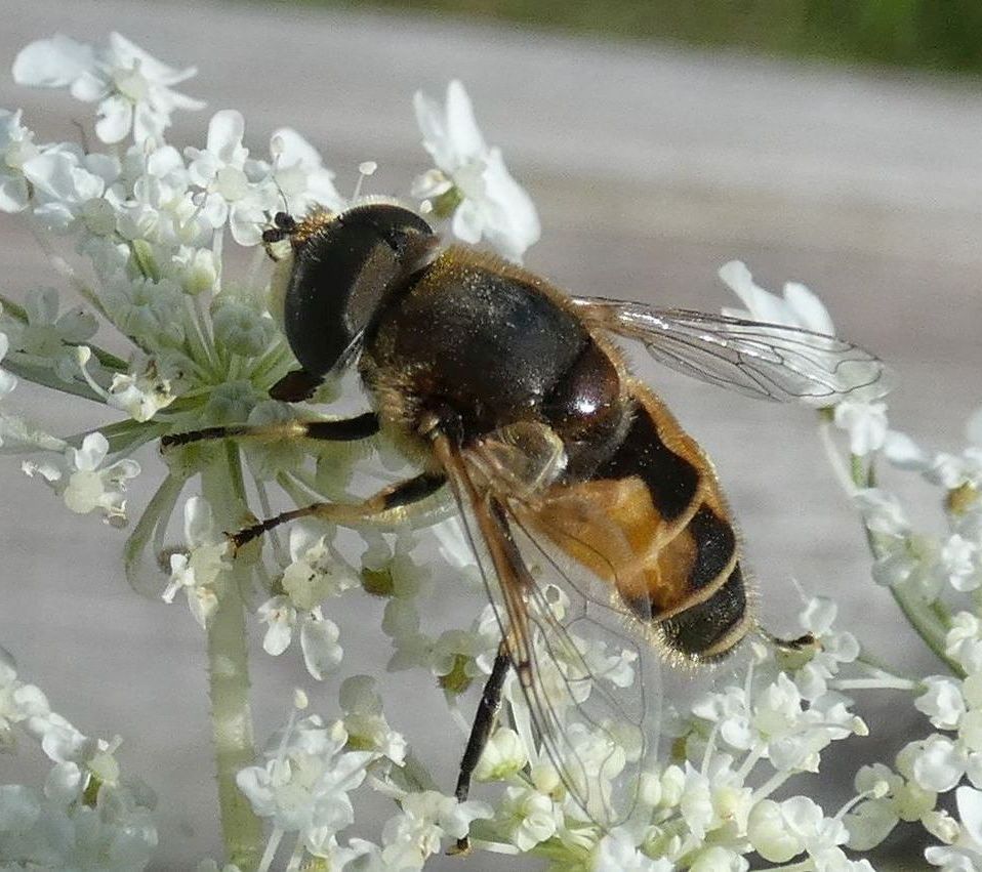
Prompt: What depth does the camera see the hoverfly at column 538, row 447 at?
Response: about 4.1cm

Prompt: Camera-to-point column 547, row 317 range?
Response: about 4.2cm

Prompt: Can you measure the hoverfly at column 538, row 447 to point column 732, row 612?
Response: about 0.5cm

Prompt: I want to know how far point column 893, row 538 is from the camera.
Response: about 4.5cm

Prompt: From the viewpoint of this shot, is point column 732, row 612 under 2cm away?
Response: no

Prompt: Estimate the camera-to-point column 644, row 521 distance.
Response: about 4.1cm

